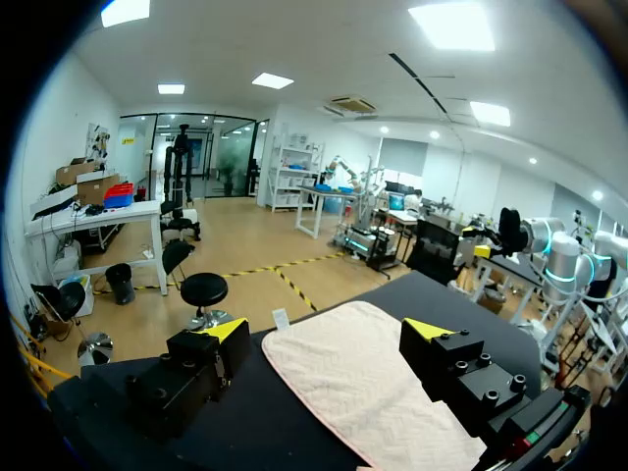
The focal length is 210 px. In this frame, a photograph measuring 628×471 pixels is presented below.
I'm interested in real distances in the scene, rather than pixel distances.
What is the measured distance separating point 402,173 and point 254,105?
11.436 feet

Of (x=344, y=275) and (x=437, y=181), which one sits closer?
(x=344, y=275)

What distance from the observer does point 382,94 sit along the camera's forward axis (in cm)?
234.4

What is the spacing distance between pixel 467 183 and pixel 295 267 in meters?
3.700

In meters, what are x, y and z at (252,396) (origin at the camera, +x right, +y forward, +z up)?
(-0.111, 0.252, -0.246)

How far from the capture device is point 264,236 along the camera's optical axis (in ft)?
8.845

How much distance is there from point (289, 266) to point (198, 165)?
3142mm

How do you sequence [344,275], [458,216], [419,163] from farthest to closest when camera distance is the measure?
[419,163] → [458,216] → [344,275]

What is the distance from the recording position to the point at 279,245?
8.243ft

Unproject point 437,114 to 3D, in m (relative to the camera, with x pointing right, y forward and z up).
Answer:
(1.784, 2.413, 2.004)

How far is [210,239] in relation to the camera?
2.295 metres

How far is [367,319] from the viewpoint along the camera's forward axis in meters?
0.498

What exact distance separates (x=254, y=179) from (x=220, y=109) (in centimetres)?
175.9

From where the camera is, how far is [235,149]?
378.9 centimetres

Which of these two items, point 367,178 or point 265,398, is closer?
point 265,398

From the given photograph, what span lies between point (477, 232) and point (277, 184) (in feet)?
11.657

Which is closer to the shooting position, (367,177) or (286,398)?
(286,398)

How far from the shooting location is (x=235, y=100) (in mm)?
2901

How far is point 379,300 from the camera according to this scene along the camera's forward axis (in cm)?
59.0

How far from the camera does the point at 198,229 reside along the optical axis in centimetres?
216.3

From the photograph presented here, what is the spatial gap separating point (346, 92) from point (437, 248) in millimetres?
2511

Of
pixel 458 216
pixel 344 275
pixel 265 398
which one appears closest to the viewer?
pixel 265 398

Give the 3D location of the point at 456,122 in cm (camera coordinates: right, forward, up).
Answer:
(209.0, 232.6, 188.3)
